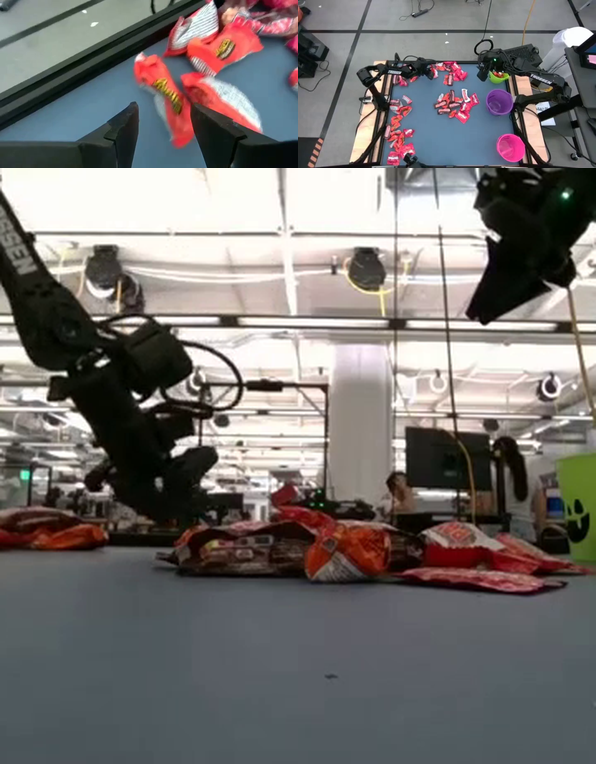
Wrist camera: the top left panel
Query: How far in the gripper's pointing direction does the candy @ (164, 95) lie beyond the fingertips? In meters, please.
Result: 0.013 m.
